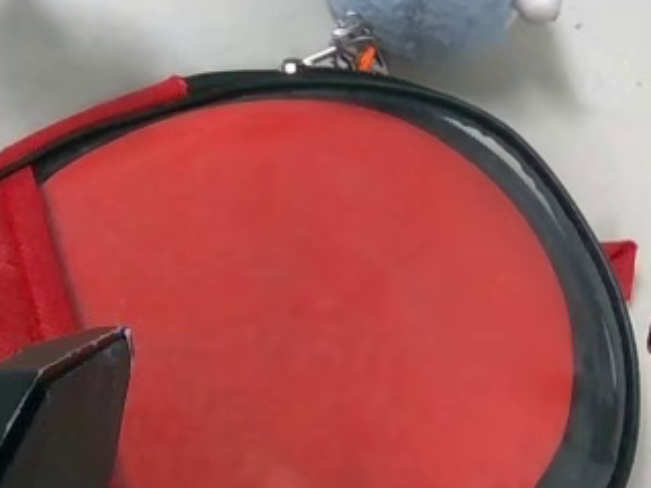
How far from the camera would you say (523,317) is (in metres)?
0.226

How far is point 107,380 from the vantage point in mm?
93

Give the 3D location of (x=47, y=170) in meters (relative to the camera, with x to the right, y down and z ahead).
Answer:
(-0.074, -0.020, 0.214)

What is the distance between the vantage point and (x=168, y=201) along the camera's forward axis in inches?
8.56

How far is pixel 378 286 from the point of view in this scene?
0.220 m

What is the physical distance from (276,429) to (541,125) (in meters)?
0.148

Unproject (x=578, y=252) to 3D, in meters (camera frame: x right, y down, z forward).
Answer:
(0.074, 0.003, 0.239)

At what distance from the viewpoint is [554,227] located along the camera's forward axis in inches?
9.46

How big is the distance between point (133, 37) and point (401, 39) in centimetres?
8.7

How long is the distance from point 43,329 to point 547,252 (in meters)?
0.141

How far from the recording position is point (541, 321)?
0.227 m

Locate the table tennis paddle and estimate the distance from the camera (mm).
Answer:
[329, 372], 208 mm

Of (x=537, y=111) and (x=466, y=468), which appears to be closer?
(x=466, y=468)

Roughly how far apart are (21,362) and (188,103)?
158mm

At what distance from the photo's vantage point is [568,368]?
8.77 inches

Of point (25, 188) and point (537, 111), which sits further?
point (537, 111)

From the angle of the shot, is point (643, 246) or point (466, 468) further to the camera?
point (643, 246)

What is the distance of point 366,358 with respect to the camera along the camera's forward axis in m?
0.212
